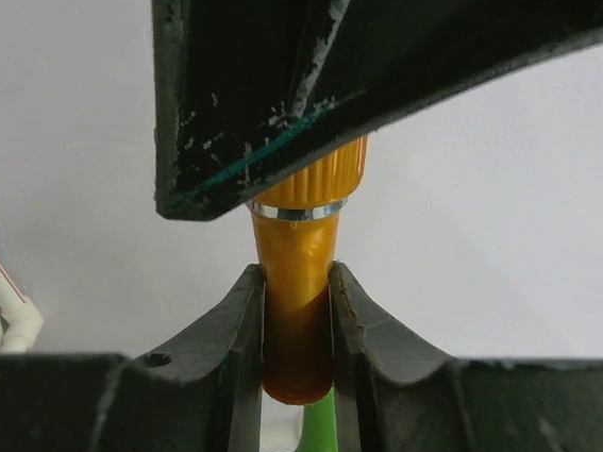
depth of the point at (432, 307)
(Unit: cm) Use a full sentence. The camera is separated from the point at (432, 307) by 57.4cm.
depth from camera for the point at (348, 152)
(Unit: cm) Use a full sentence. The point at (348, 152) lies at roughly 11.2cm from the camera.
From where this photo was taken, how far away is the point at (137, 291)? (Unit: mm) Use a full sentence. The distance from the camera to the point at (137, 291) is 576mm.
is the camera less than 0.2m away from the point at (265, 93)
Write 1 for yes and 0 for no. 1
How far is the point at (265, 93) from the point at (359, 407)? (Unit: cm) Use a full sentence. distance from the point at (265, 93) to the point at (359, 407) is roughly 5.5cm
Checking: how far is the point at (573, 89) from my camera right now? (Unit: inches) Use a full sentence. In camera coordinates, the point at (573, 89) has a depth of 20.8in.
